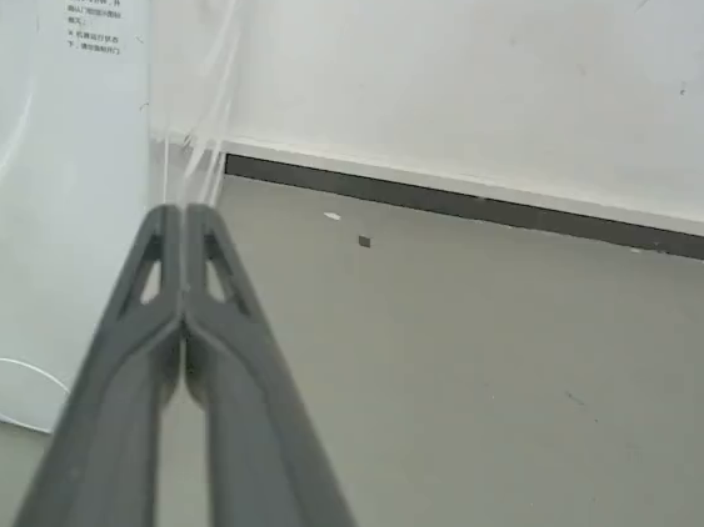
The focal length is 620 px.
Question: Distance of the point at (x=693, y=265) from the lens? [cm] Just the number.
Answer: 104.6

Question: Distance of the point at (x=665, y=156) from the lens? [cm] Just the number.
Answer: 94.5

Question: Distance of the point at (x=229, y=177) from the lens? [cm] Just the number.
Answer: 98.1

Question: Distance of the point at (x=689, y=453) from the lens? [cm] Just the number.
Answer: 79.4

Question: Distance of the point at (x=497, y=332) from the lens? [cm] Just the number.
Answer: 86.1

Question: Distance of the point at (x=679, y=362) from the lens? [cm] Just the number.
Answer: 89.1

